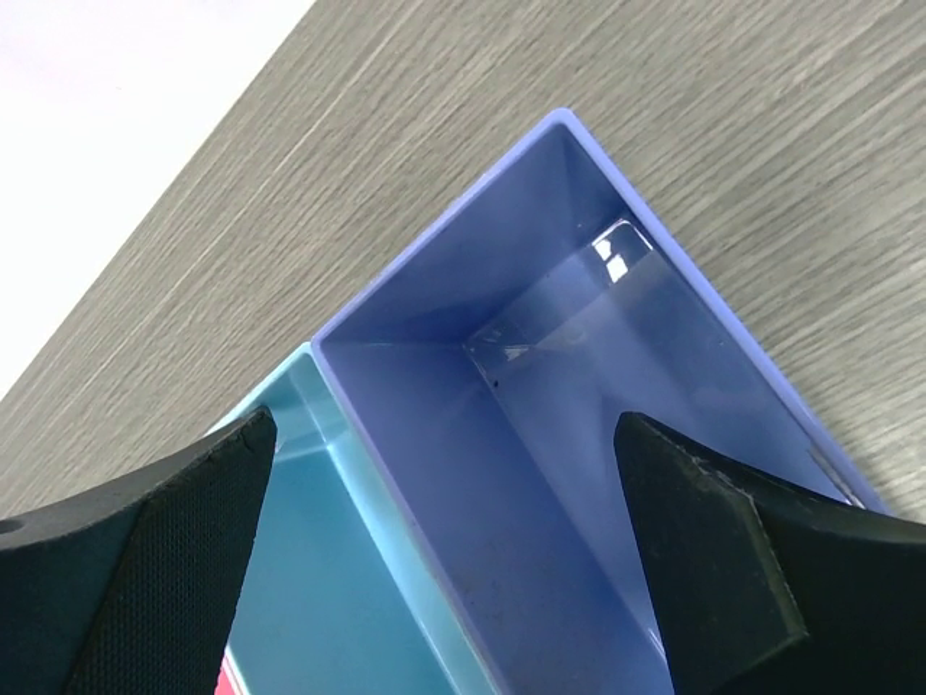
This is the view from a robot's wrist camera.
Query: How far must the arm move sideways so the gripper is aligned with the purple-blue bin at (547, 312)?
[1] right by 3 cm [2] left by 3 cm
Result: [1]
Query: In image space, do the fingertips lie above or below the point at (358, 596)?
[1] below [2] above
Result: [2]
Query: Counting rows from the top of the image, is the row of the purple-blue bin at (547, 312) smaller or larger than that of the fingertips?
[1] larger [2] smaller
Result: [2]
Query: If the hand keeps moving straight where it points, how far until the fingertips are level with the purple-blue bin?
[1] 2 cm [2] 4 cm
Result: [2]
